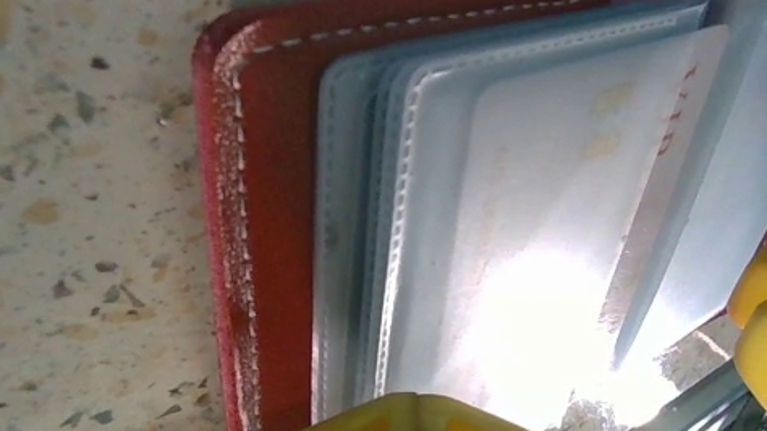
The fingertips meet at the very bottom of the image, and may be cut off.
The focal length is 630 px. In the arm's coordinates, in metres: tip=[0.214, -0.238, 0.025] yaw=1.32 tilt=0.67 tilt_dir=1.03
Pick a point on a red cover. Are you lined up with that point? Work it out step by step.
Red cover: pixel (262, 60)
Going straight down, the gripper lands at: (358, 360)
Error right in the image ≈ -0.011 m
Error up in the image ≈ 0.059 m
Image right, in the arm's axes = (cos(yaw), sin(yaw)) = (cos(1.32), sin(1.32)) = (0.248, 0.969)
Image up, in the arm's axes = (-sin(yaw), cos(yaw)) = (-0.969, 0.248)
Move = error right × image right + error up × image up = -0.011 × (0.248, 0.969) + 0.059 × (-0.969, 0.248) = (-0.060, 0.004) m
Target = tip + move = (0.214, -0.238) + (-0.060, 0.004) = (0.154, -0.234) m
Length of the move = √((-0.060)² + 0.004²) = 0.060 m
Lined up (within 0.02 m)? 0.060 ≥ 0.02, so no
